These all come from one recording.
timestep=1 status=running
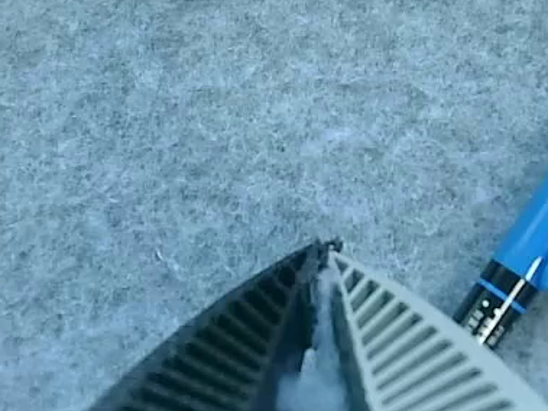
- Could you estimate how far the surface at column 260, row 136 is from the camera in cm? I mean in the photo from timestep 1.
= 15.6
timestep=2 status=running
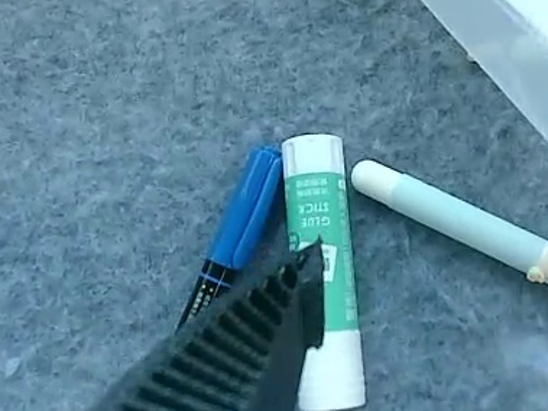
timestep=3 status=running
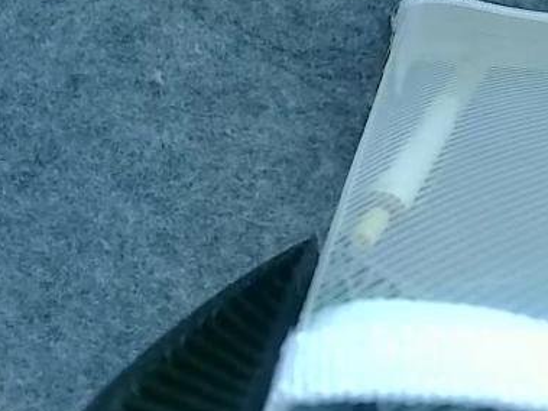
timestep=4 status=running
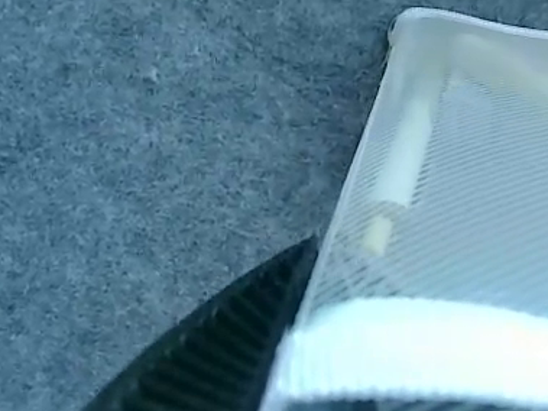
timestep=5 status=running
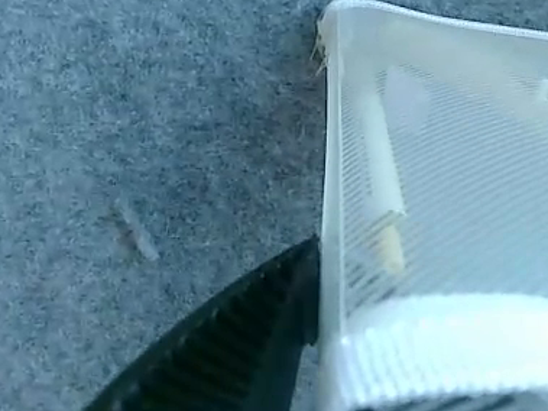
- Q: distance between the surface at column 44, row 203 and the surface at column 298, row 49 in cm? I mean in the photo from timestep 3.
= 11.8
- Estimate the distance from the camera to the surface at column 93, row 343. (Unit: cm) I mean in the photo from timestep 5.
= 26.3
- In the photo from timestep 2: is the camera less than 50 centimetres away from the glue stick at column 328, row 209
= yep
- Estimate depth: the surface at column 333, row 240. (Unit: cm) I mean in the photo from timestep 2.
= 19.9
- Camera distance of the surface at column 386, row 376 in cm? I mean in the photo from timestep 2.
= 20.8
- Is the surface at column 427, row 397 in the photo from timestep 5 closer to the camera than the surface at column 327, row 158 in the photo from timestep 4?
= yep
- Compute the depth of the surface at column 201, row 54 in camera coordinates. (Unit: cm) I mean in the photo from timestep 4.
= 25.7
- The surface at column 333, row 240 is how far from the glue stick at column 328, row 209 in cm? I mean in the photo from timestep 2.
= 1.0
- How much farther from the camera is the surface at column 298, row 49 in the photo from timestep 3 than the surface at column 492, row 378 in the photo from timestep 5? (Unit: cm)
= 16.8
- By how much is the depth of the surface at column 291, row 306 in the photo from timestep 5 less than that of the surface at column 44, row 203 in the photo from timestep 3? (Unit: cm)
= 15.1
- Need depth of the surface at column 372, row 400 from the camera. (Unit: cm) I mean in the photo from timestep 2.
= 20.7
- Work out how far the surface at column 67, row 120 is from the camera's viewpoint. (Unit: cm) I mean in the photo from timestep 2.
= 23.2
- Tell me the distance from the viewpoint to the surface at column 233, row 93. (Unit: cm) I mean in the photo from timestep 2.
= 23.2
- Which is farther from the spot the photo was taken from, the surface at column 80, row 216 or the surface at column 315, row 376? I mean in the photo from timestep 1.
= surface at column 80, row 216
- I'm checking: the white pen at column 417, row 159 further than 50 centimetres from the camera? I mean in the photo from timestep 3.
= nope
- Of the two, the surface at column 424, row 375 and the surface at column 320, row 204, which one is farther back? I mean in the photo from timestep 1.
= surface at column 320, row 204
